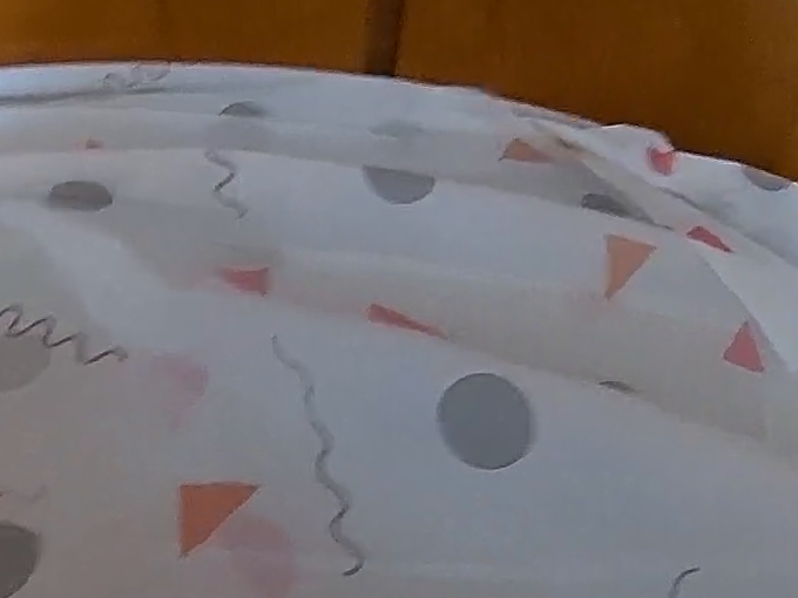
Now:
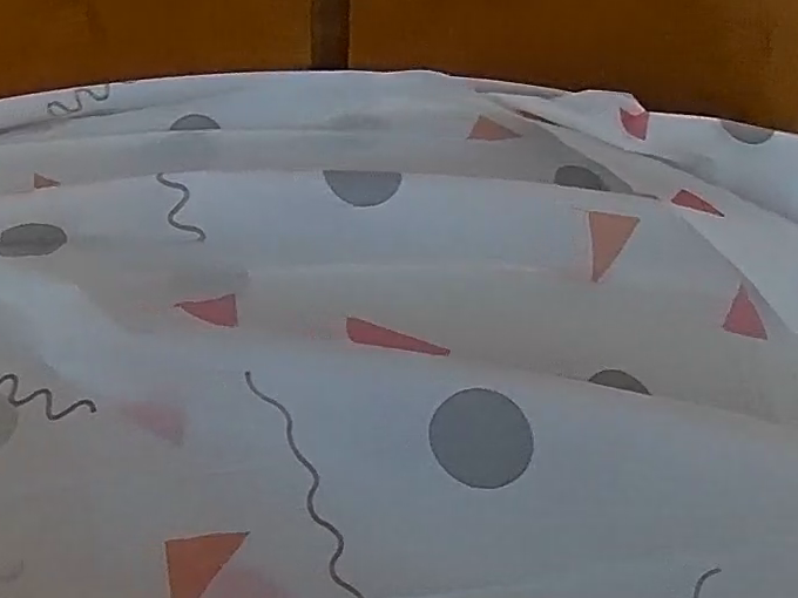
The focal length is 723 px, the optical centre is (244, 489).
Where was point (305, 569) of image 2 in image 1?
[310, 524]
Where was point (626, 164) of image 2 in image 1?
[649, 197]
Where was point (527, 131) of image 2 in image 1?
[558, 157]
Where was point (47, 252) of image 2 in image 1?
[94, 209]
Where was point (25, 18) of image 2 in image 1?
out of view
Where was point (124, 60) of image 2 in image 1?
[185, 43]
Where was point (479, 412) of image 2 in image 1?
[486, 396]
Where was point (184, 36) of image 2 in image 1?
[245, 28]
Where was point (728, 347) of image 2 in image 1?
[727, 377]
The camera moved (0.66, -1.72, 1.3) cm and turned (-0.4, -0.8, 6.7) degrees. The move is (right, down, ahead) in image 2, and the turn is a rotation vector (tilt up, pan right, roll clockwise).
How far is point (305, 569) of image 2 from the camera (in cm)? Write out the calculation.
In image 1: (310, 524)
Lens distortion: small
Corrected for the turn = (310, 524) rotated by (0.4, 0.8, -6.7) degrees = (323, 510)
Parallax in y = 510 - 569 = -59 px
Pixels from centre = 510 - 489 = 21 px
Depth = (focal length * move down - pixels from centre * move ahead) / parallax = (723 * (-1.72) - 21 * 1.3) / (-59) = (-1243.56 - 27.3) / (-59) = -1270.86 / (-59) = 21.5 cm
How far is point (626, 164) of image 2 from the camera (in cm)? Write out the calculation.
In image 1: (649, 197)
Lens distortion: too large to triangulate
Estimated depth ≈ 28.2 cm
